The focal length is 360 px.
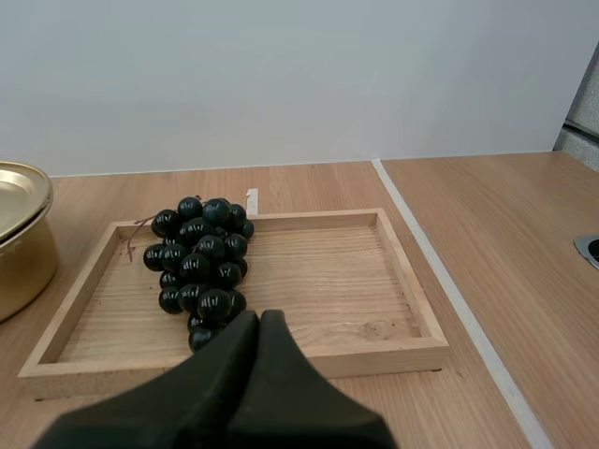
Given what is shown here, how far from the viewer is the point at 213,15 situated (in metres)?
0.38

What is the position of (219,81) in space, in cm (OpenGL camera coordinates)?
(-9.7, 16.9, -41.6)

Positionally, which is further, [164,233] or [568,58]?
[568,58]

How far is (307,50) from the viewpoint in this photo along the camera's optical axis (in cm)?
40.4

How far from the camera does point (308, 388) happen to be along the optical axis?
0.221 ft

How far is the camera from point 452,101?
456 mm

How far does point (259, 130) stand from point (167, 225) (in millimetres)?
209

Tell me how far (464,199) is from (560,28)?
230 mm

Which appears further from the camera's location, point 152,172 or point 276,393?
point 152,172

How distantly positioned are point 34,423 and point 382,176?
400mm

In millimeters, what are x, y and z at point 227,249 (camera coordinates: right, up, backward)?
(-57, -16, -271)

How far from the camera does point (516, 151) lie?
1.660 feet

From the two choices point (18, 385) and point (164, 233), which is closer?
point (18, 385)

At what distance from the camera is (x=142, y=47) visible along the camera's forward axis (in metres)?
0.39

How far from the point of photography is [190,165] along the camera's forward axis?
475 millimetres

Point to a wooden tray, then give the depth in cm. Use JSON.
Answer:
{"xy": [328, 281], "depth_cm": 29.8}

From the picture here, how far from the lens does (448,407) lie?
21.9cm
